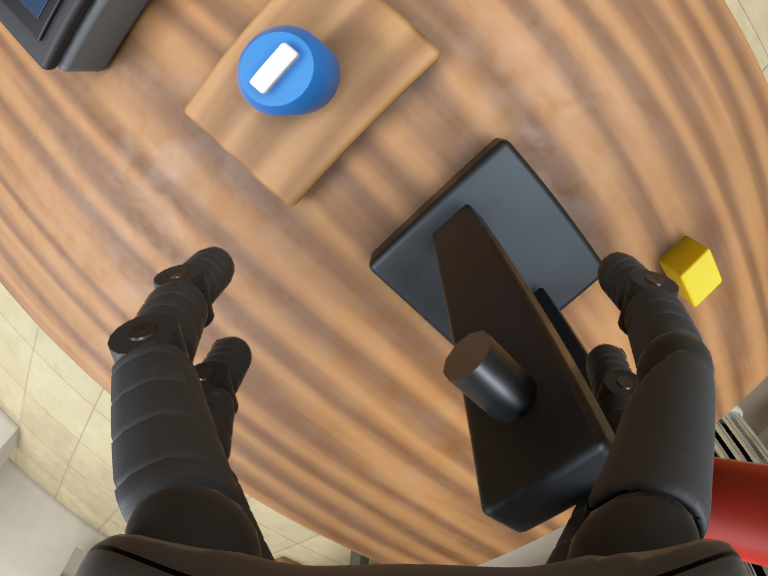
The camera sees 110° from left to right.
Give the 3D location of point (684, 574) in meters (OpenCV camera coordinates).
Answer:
(0.029, 0.027, 0.023)

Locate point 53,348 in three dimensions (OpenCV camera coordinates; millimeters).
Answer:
(-1585, 290, 1438)

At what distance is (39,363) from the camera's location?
149.5cm

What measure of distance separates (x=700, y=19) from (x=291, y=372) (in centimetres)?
51.3

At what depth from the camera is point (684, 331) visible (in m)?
0.072

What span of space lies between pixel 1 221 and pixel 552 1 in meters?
0.615

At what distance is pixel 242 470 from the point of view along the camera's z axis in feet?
1.496

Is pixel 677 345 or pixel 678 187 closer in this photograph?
pixel 677 345

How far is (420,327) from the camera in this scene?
0.351 metres

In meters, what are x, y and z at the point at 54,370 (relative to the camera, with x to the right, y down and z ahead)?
(-1.662, 0.416, 1.501)

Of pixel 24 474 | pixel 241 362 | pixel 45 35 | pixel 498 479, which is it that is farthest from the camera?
pixel 24 474

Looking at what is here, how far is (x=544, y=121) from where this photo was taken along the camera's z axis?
270 millimetres

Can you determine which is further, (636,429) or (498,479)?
(498,479)

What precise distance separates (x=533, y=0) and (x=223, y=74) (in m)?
0.236

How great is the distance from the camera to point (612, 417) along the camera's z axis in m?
0.101

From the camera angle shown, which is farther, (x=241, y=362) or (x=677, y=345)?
(x=241, y=362)

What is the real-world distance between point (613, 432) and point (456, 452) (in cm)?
36.2

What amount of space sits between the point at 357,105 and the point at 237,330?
0.763ft

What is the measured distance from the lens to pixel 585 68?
24.8 centimetres

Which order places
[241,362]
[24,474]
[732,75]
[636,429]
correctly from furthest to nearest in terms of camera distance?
[24,474]
[732,75]
[241,362]
[636,429]

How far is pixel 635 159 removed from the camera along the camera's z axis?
0.275 m

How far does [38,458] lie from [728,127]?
3.559 meters

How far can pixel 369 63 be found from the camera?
241mm
